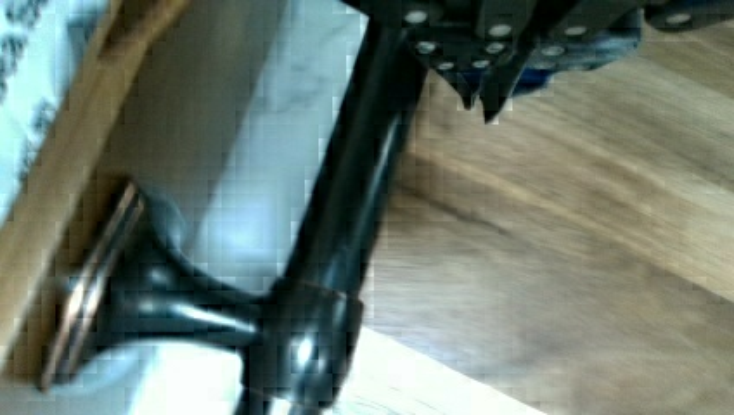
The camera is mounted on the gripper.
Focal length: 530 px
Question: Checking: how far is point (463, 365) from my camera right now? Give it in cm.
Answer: 20.1

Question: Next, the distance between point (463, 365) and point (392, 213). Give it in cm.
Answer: 6.4

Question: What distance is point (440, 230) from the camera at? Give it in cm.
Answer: 21.2

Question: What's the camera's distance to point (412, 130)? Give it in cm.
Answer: 22.0

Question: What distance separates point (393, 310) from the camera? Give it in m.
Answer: 0.203

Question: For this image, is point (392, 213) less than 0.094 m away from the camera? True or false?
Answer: False

